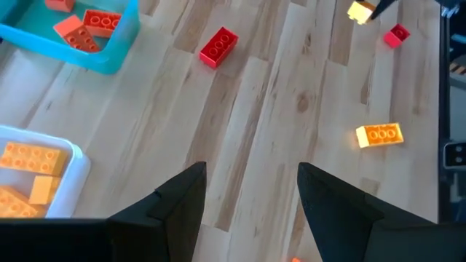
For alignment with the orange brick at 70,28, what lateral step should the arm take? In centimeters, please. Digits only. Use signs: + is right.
-22.6

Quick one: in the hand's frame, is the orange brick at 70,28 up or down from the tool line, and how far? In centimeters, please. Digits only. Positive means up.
8.0

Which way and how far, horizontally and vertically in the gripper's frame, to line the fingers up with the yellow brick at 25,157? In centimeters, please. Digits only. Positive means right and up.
[-27.5, -7.4]

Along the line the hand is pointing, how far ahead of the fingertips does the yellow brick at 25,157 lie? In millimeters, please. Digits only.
169

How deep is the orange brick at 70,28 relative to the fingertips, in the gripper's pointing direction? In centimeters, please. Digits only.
23.6

